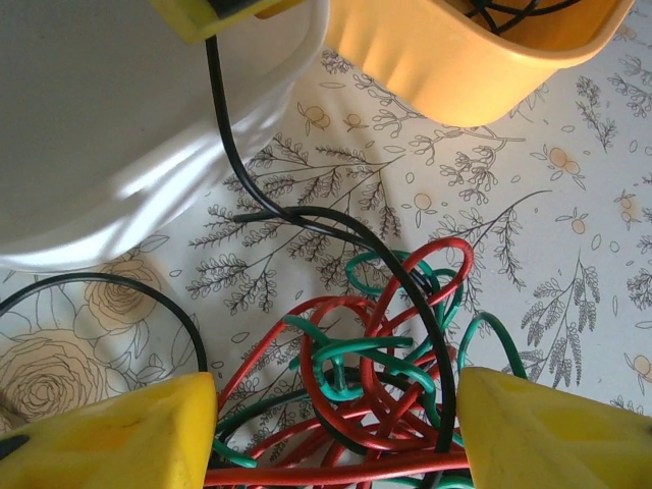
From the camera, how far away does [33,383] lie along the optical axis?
0.14 metres

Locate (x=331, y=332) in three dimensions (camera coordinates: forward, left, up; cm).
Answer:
(16.5, -0.1, -3.6)

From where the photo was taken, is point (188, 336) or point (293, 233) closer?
point (188, 336)

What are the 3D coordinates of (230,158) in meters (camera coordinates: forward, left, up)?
(0.112, 0.028, 0.024)

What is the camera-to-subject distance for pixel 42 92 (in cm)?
17.0

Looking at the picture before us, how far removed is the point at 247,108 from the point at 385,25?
82 mm

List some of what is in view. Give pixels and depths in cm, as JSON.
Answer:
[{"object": "orange tray", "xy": [458, 71], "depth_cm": 16.3}, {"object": "flowered tabletop", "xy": [571, 256], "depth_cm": 20.3}]

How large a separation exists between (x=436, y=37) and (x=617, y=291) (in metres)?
0.16

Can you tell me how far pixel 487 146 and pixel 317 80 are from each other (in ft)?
0.32

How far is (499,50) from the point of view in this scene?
144 millimetres

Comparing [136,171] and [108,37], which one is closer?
[136,171]

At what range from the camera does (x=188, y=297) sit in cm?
15.8

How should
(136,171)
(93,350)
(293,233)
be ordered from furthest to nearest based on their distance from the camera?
(293,233), (93,350), (136,171)

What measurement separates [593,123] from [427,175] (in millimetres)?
124

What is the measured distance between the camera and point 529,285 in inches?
7.57

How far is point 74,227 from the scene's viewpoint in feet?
0.32

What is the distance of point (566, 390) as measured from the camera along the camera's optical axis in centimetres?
17.8

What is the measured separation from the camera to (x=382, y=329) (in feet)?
0.51
